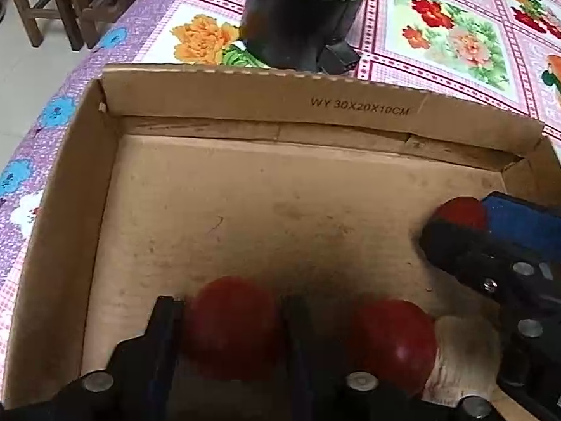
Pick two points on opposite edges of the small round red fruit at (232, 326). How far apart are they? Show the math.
Physical size: about 3.0 cm
Edge pixels: (232, 276), (232, 380)
Size in the image = 380 - 276 = 104 px
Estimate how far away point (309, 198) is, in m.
0.153
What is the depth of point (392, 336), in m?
0.104
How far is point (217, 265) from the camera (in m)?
0.139
